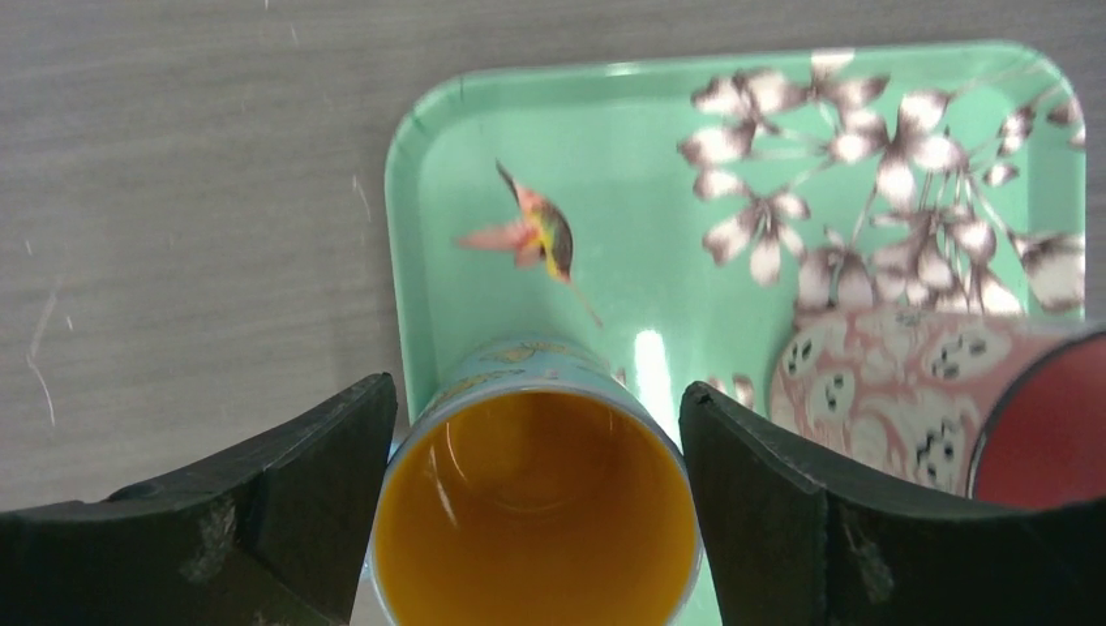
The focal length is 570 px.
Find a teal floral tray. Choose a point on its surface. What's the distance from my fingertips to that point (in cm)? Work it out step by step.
Where the fingertips would meet: pixel (534, 388), depth ≈ 14.9 cm
Teal floral tray: pixel (647, 208), depth ≈ 25.2 cm
Forward = object depth − fingertip depth = 25.2 − 14.9 = 10.3 cm
Right of the fingertips ≈ 4.8 cm
Down from the fingertips ≈ -6.8 cm
Total distance = √(forward² + right² + down²) = √(10.3² + 4.8² + (-6.8)²) = 13.2 cm
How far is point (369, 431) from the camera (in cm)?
12.5
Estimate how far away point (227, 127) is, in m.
0.24
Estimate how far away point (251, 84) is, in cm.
23.8
